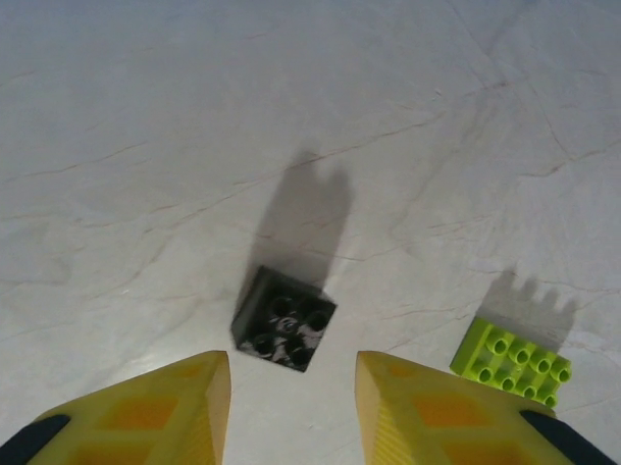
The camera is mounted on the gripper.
Input: Ignoring the half of the frame that the lime lego near (511, 358) is in, which half remains to look at, right or left?
Output: Left
Input: A point one quarter of the way from the lime lego near (511, 358) toward the black lego near (282, 331) lies on which side of the lime lego near (511, 358), right or left?
Output: Left
